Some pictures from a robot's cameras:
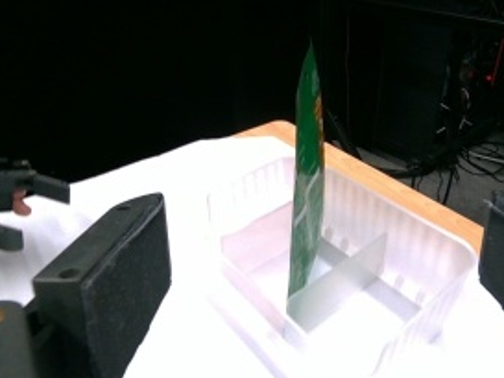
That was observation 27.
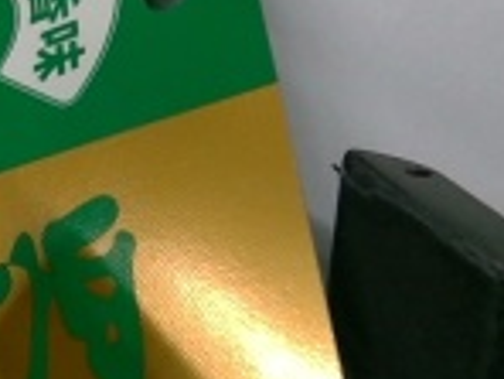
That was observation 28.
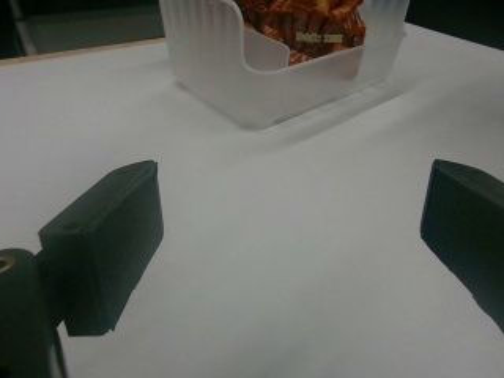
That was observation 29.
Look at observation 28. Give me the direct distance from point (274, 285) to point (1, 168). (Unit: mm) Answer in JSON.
{"estimate_mm": 47}

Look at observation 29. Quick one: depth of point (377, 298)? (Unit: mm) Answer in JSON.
{"estimate_mm": 165}

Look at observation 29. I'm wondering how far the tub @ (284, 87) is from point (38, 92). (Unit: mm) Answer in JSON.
{"estimate_mm": 225}

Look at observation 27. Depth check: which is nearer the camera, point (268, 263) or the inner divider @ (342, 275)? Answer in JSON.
{"estimate": "inner divider @ (342, 275)"}

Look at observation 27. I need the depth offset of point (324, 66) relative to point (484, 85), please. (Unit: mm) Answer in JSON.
{"estimate_mm": -324}

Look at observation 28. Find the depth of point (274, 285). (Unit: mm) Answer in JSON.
{"estimate_mm": 96}

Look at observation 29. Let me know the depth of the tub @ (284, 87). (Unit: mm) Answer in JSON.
{"estimate_mm": 266}

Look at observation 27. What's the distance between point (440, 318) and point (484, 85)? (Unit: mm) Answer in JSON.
{"estimate_mm": 2027}

